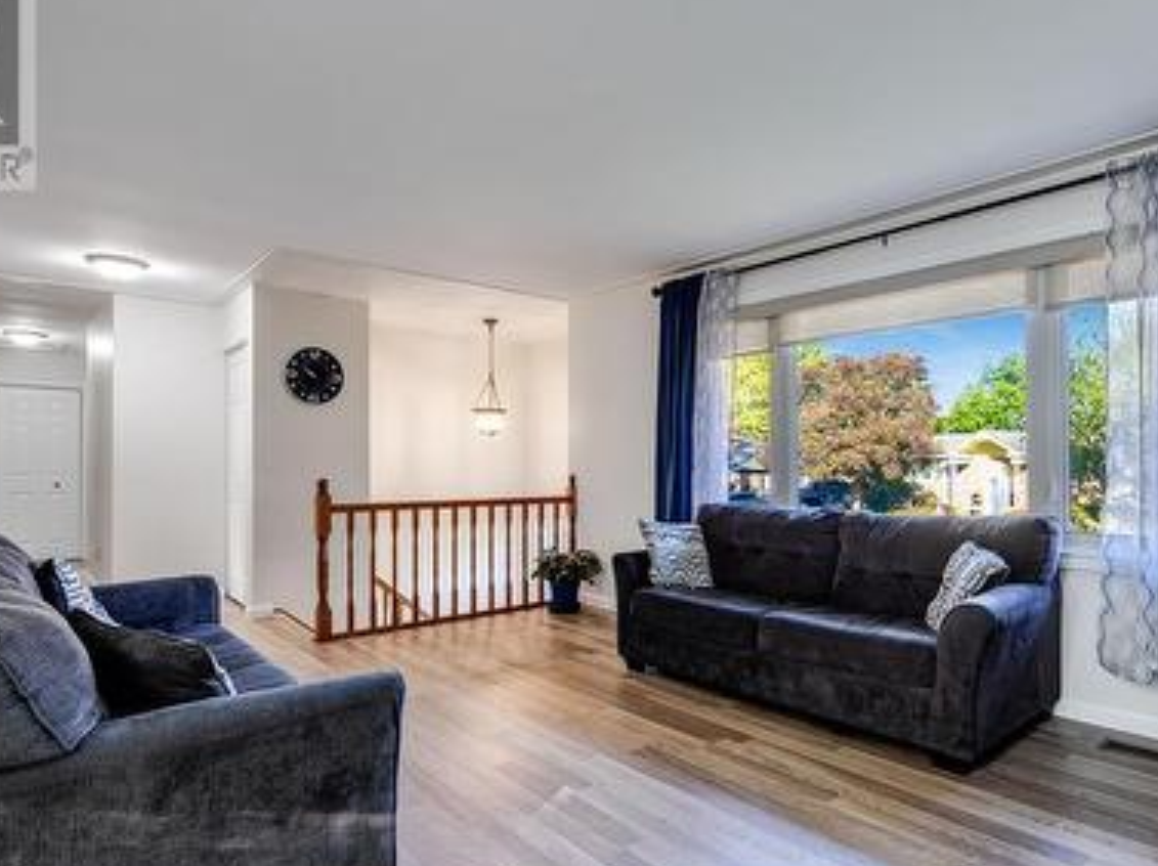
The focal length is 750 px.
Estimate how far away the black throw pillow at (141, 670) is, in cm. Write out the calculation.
Endpoints: (67, 616), (234, 692)
Real size ≈ 39.9 cm
Apparent size = sqrt((234 - 67)^2 + (692 - 616)^2) = 183 px
Distance from the camera = focal length * real size / apparent size = 750 * 39.9 / 183 = 163.5 cm
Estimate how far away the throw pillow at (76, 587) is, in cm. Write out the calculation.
Endpoints: (35, 565), (118, 624)
Real size ≈ 32.2 cm
Apparent size = sqrt((118 - 35)^2 + (624 - 565)^2) = 102 px
Distance from the camera = focal length * real size / apparent size = 750 * 32.2 / 102 = 236.8 cm
